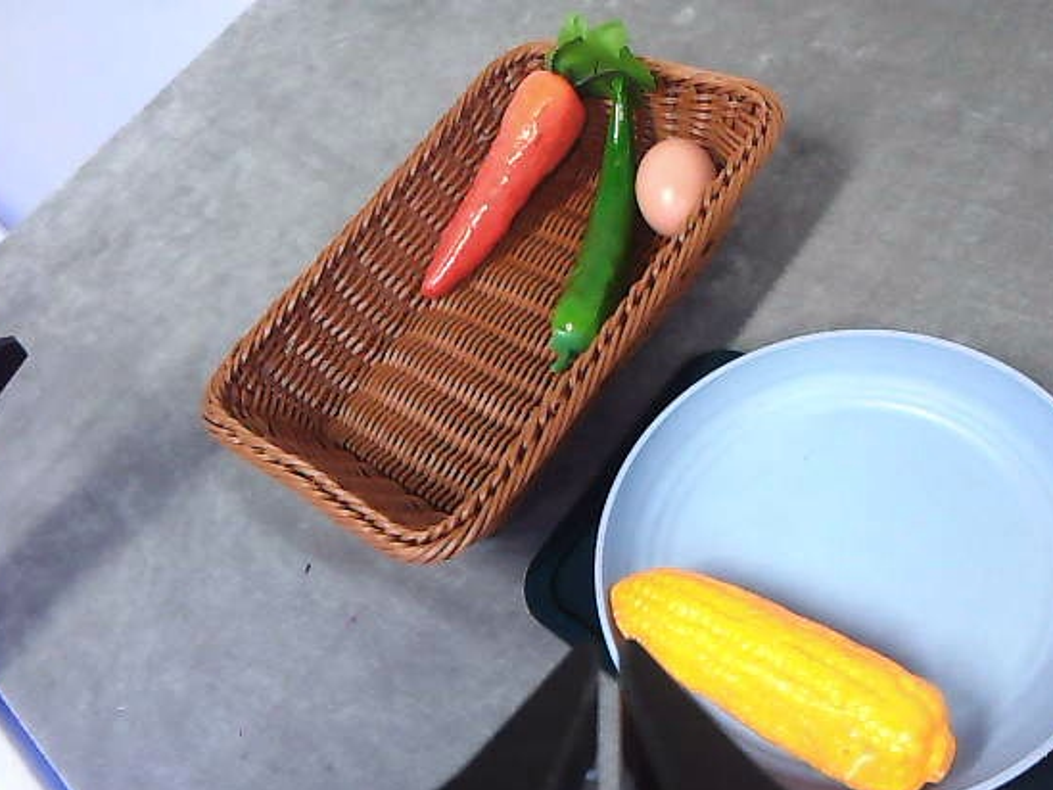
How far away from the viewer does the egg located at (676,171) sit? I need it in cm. Its depth is about 43.6 centimetres.
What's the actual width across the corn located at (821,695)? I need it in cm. That'd be about 4.3 centimetres.
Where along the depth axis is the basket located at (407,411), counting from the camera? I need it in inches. 18.3 inches.
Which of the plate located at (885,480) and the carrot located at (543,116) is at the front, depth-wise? The plate, it seems.
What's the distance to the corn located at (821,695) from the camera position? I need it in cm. Close to 29.2 centimetres.
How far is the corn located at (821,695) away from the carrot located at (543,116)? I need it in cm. I'd say 33.9 centimetres.
